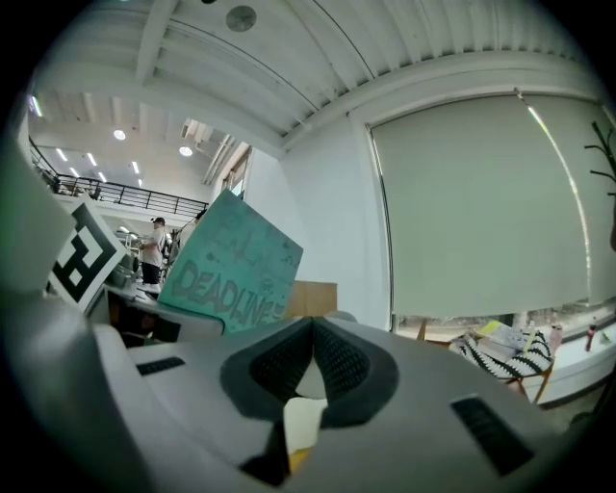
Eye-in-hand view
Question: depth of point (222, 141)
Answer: The camera is separated from point (222, 141) by 4.12 meters.

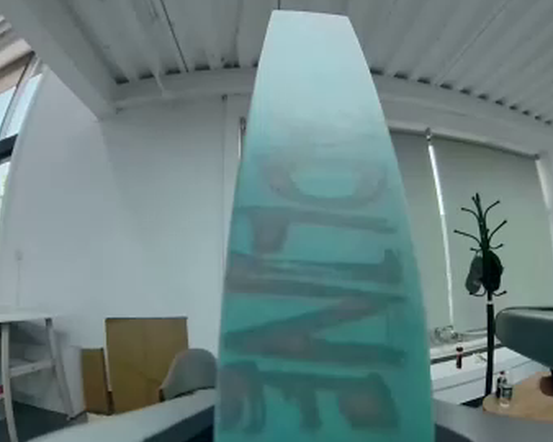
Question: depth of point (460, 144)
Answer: The camera is separated from point (460, 144) by 2.25 meters.

